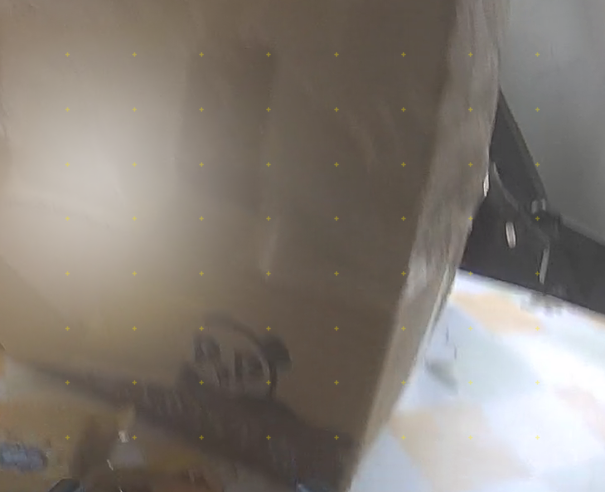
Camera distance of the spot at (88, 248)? 23.1 cm.
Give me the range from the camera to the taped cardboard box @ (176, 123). 19.8 cm.
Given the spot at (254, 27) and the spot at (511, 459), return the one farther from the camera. The spot at (511, 459).
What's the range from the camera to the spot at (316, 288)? 20.1 cm.
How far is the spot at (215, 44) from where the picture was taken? 18.2 cm.
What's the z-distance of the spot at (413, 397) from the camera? 31.1 cm.
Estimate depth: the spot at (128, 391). 25.7 cm.
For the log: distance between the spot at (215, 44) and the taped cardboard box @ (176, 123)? 3.1 cm.
